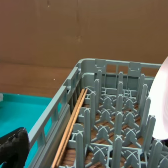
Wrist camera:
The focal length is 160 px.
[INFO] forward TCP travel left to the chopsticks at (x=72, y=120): 8 inches
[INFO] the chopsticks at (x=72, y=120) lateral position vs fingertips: 3 inches left
